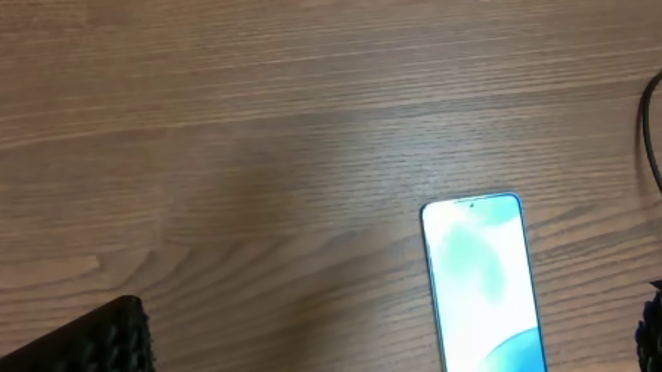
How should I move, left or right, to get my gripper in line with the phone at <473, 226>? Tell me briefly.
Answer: Right, I think.
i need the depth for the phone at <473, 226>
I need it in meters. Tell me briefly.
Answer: 0.357 metres from the camera.
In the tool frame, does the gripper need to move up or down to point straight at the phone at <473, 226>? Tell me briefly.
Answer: Go down.
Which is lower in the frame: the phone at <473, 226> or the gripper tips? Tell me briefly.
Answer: The gripper tips are lower in the frame.
